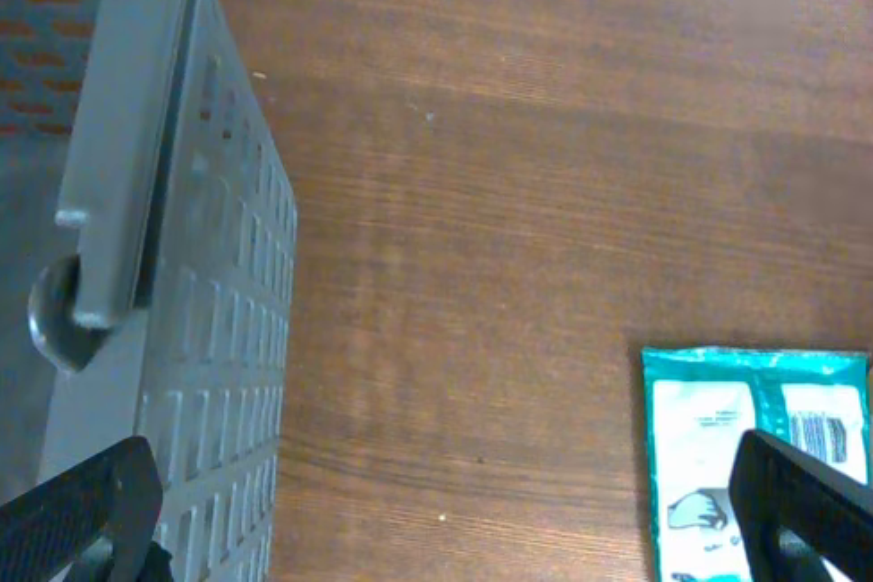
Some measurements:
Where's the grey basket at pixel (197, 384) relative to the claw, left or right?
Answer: Left.
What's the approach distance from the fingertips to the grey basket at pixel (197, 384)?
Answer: 2.8 in.
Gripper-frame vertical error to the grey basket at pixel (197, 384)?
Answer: 1.5 in down.
